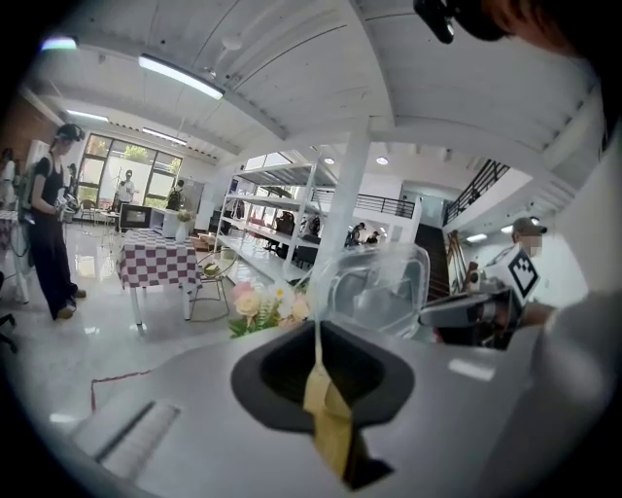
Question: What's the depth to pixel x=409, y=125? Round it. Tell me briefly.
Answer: It's about 1.3 m away.

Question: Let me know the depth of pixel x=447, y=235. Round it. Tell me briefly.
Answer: Somewhere near 4.4 m.

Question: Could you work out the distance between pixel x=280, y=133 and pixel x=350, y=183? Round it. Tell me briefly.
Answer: I'd say 1.8 m.

